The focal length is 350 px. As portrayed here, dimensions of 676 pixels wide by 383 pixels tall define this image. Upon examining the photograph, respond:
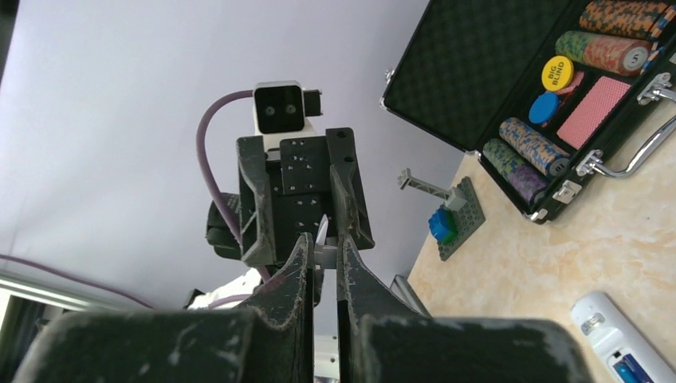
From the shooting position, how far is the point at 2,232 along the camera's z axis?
731 mm

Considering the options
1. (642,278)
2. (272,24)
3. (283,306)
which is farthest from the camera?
(272,24)

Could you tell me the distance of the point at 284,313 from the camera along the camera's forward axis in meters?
0.07

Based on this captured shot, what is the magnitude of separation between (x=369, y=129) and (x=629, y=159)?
472 millimetres

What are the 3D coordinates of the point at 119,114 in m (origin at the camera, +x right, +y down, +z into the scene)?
(-0.450, -0.163, 0.701)

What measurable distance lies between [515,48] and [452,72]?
10.5 cm

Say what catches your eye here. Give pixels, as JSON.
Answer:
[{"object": "thin white panel", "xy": [322, 232]}]

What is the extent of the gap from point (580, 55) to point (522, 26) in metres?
0.13

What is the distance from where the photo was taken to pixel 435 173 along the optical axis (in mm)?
813

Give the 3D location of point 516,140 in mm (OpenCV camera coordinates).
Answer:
(276, -83, 530)

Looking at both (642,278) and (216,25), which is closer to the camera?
(642,278)

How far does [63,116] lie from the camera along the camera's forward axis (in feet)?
2.26

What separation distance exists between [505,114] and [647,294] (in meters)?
0.36

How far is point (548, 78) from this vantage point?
0.53 m

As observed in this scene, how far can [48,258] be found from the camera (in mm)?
755

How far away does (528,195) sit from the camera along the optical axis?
467 millimetres

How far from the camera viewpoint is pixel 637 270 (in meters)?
0.35

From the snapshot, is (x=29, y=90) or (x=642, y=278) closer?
(x=642, y=278)
